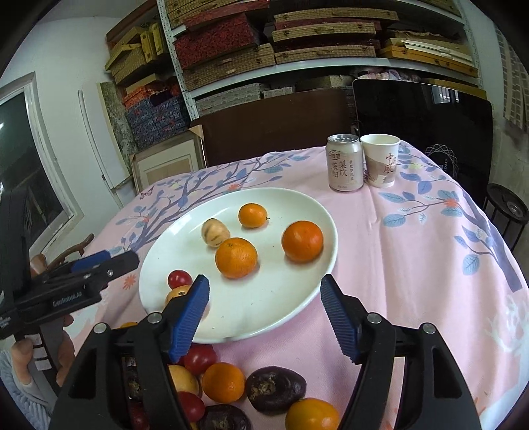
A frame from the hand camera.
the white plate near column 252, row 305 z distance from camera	19.8 centimetres
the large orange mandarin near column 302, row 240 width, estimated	4.5 centimetres
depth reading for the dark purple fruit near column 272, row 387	11.8 centimetres
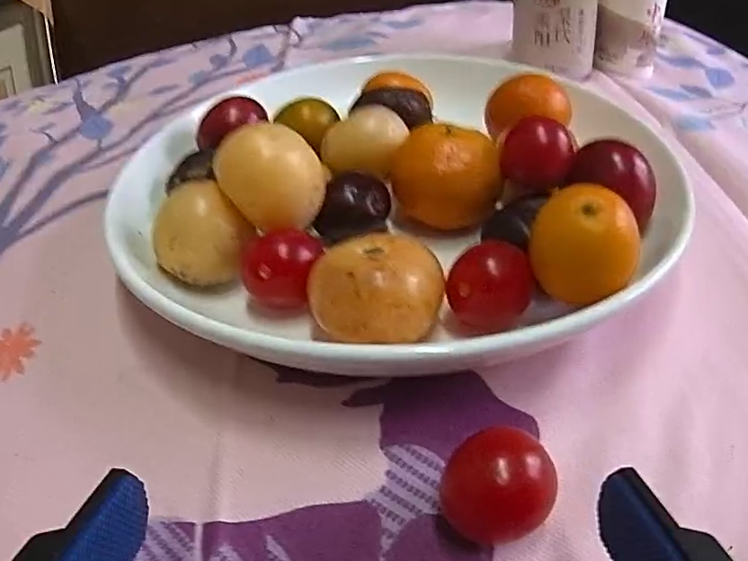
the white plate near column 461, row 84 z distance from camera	31.3 centimetres
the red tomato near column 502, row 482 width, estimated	3.0 centimetres
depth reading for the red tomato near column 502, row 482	12.7 centimetres
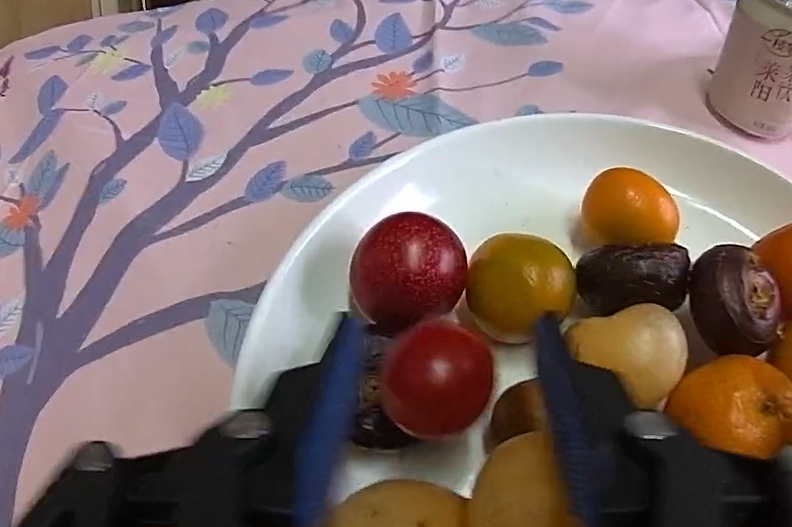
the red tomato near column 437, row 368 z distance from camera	11.1 centimetres
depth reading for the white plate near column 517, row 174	22.2 centimetres
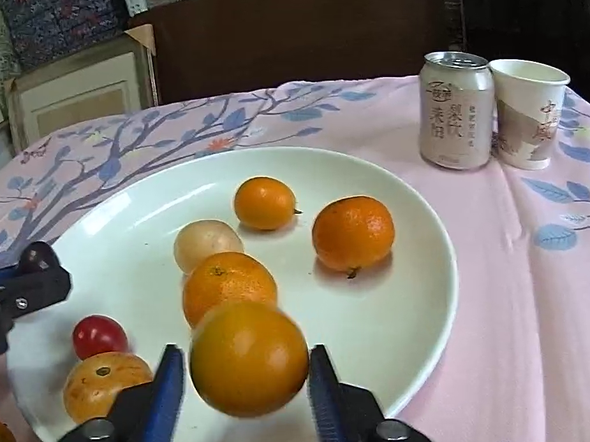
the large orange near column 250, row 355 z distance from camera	10.7 centimetres
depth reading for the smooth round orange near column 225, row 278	18.2 centimetres
